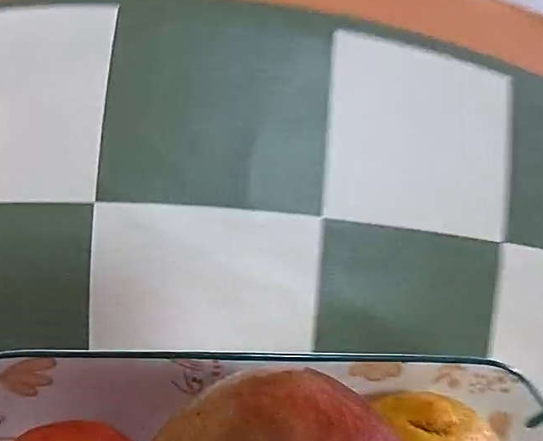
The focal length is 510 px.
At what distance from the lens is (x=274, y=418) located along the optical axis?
8.2 centimetres

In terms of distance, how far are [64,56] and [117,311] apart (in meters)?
0.10

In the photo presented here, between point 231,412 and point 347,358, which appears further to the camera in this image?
point 347,358

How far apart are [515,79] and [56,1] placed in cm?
19.1

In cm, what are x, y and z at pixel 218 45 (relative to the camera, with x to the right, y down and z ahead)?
(-1.9, -6.6, 18.1)

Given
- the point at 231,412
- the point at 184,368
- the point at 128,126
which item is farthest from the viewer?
the point at 128,126

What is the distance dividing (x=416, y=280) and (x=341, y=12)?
0.363ft

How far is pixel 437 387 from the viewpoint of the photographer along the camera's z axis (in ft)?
0.56

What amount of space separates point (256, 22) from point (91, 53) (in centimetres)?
6.1

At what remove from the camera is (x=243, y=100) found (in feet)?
0.60

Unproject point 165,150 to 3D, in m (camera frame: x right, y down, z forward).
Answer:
(-0.036, -0.025, 0.175)

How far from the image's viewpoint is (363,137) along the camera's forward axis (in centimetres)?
19.0

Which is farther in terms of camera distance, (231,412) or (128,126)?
(128,126)

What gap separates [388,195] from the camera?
19.2 cm

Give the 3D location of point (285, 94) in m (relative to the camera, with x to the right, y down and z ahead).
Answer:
(0.005, -0.047, 0.185)

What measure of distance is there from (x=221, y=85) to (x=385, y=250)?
86 mm

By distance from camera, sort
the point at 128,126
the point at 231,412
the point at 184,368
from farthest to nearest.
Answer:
the point at 128,126
the point at 184,368
the point at 231,412

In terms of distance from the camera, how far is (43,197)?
0.545 ft

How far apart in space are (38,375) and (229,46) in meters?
0.13

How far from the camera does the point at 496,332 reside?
200 millimetres

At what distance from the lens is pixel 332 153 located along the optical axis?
0.19m

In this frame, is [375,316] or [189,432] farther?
[375,316]

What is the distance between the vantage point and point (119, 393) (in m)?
0.15
